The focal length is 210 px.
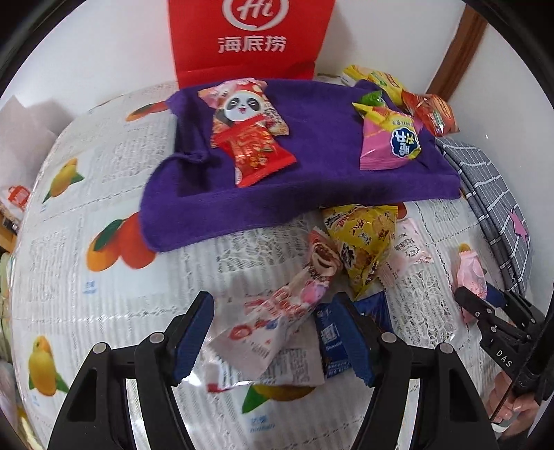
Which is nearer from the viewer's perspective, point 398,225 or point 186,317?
point 186,317

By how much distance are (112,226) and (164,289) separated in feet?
0.281

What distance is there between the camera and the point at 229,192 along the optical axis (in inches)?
5.46

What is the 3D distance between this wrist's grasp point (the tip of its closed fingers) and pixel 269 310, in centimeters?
1.4

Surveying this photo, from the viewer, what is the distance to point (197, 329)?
8.6 centimetres

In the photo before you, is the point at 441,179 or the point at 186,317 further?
the point at 441,179

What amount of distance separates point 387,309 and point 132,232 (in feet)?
0.736

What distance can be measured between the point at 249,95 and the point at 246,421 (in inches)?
10.89

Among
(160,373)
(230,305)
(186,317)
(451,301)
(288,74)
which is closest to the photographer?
(160,373)

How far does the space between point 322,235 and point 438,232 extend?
6.23 inches

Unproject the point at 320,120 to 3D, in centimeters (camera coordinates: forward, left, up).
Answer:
(24.8, -6.3, 16.0)

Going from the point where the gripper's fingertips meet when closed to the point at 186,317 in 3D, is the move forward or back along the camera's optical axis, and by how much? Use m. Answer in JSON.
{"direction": "back", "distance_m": 0.045}

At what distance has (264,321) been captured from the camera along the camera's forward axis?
11.3 centimetres

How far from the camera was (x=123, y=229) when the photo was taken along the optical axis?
0.155 meters

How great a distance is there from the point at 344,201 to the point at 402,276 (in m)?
0.087

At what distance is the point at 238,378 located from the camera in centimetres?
10.6

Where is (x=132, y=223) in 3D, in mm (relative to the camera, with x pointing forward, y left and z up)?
(158, 125, 15)

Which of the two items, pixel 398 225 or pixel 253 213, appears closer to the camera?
pixel 253 213

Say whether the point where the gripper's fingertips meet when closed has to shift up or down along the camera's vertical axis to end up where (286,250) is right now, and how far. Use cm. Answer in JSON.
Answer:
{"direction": "up", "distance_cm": 2.7}

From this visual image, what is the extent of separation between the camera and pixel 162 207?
131 mm

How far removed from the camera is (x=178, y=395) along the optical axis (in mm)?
106

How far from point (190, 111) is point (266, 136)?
10.9 cm

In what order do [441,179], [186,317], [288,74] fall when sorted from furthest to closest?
1. [288,74]
2. [441,179]
3. [186,317]

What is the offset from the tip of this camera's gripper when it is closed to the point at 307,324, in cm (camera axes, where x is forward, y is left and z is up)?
(0.4, -2.3, -2.2)

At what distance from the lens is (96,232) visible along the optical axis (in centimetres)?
15.0

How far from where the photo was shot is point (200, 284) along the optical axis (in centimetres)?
14.6

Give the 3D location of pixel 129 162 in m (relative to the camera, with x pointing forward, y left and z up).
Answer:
(0.191, 0.165, 0.089)
